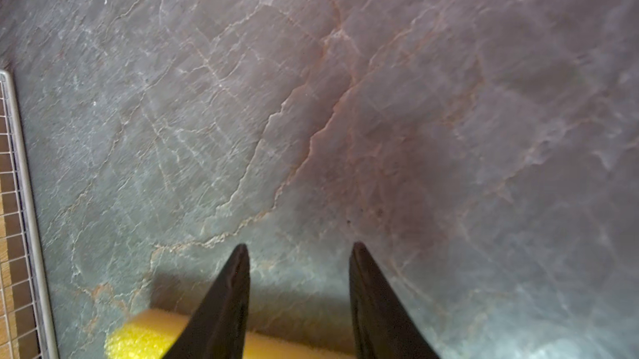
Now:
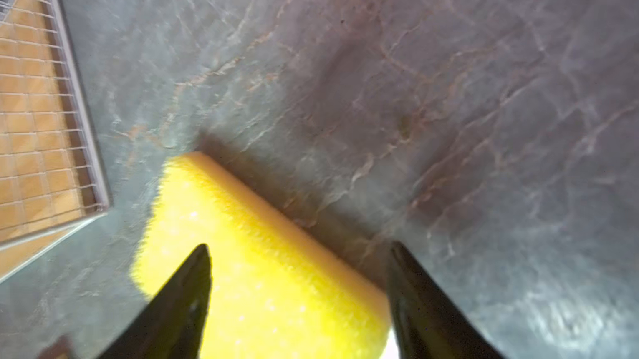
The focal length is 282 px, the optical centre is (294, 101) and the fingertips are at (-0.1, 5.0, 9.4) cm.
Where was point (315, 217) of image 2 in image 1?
out of view
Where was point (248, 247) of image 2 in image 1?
out of view
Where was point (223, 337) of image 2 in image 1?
out of view
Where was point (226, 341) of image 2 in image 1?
out of view
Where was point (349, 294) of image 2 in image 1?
out of view
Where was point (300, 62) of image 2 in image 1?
[300, 256]
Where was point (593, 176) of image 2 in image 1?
out of view
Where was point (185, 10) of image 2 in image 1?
[169, 162]
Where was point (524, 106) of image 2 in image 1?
out of view
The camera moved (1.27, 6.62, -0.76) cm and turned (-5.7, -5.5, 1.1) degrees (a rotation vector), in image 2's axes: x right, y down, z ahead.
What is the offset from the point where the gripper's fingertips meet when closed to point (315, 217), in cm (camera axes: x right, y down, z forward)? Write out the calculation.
Match in image 1: out of view, so can't triangulate
Depth ≈ 12.6 cm
Right of the camera ≈ 0.9 cm
Down from the camera ≈ 4.8 cm
From the fingertips = (right, down, depth) − fingertips = (0.9, 4.8, 12.6) − (-0.1, 5.0, 9.4) = (1.0, -0.2, 3.2) cm
Would closing now pinch that exact spot? no
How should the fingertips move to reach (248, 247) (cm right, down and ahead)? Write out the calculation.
Match in image 1: out of view, so can't triangulate
Depth ≈ 11.6 cm
Right of the camera ≈ -1.9 cm
Down from the camera ≈ 5.6 cm
From the fingertips = (right, down, depth) − fingertips = (-1.9, 5.6, 11.6) − (-0.1, 5.0, 9.4) = (-1.8, 0.6, 2.2) cm
Would closing now pinch that exact spot? no
